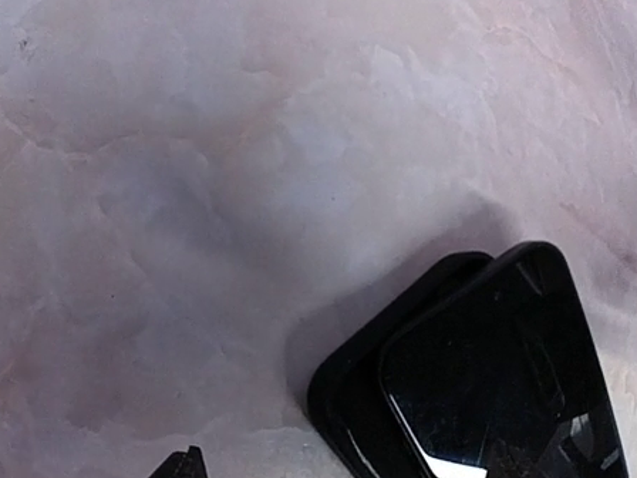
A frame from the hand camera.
Need to know the nearer one: pixel 231,70 or pixel 37,46.

pixel 37,46

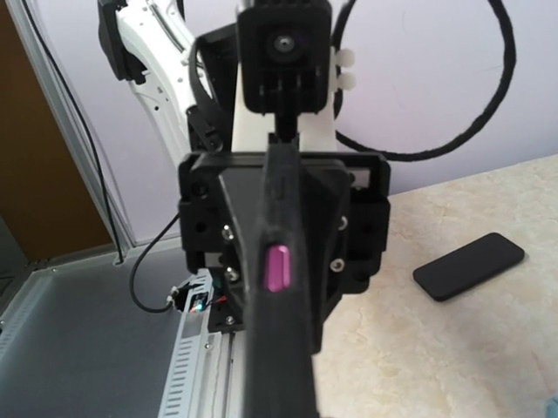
Need to know the nearer one: pixel 531,214 or pixel 279,315.

pixel 279,315

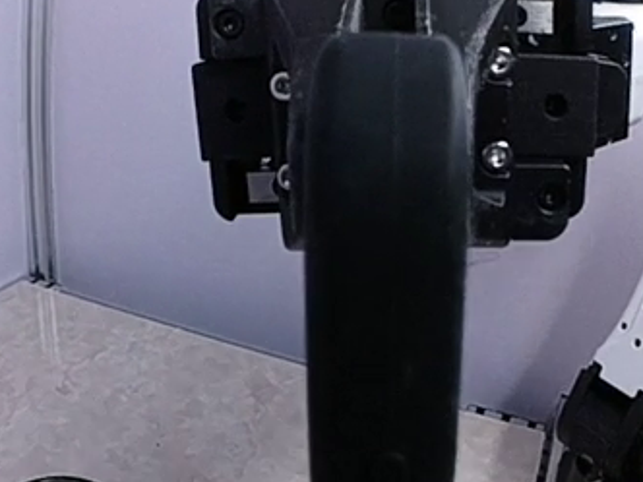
Need to know the nearer one: pixel 444,428 or pixel 181,393.

pixel 444,428

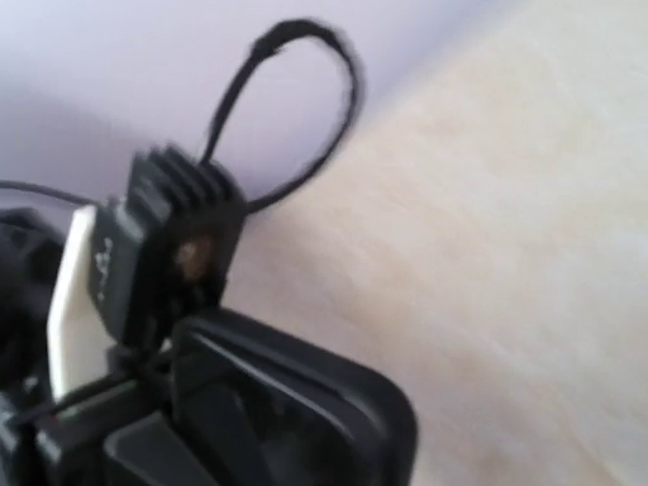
Need to know the nearer one: pixel 549,465 or pixel 31,387.

pixel 31,387

